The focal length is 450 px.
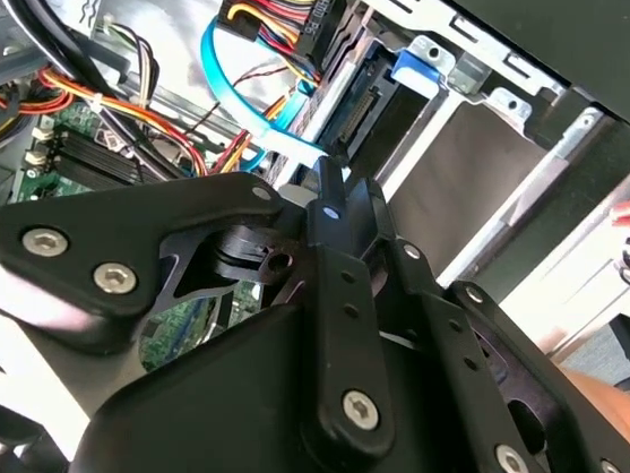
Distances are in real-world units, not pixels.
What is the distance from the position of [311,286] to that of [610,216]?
14.70 inches

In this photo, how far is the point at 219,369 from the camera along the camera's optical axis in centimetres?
6.9

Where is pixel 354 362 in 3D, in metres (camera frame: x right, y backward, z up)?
(0.006, -0.073, -0.020)

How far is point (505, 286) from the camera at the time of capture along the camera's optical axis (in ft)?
0.603

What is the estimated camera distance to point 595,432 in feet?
0.284

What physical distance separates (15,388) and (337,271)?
0.060 meters

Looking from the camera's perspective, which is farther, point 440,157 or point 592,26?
point 440,157

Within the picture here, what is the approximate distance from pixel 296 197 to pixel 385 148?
0.053m

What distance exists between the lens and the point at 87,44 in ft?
0.941

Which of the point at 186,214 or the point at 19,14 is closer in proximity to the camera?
the point at 186,214

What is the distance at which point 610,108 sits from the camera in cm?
14.5

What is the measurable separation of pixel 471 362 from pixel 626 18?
118mm

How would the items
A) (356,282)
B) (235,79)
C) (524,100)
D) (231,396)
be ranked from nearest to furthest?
1. (231,396)
2. (356,282)
3. (524,100)
4. (235,79)

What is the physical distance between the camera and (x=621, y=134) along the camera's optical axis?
5.92 inches

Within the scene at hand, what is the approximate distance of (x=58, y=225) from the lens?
74 millimetres

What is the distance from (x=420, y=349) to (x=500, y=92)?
10.9 centimetres

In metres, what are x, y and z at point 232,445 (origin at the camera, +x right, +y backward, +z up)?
(-0.011, -0.060, -0.028)

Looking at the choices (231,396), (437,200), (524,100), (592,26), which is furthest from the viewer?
(437,200)

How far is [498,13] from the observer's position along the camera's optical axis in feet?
0.426

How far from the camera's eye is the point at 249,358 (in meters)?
0.073

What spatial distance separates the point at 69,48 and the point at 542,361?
226mm

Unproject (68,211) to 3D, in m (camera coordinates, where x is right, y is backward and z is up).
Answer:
(-0.043, -0.078, 0.005)
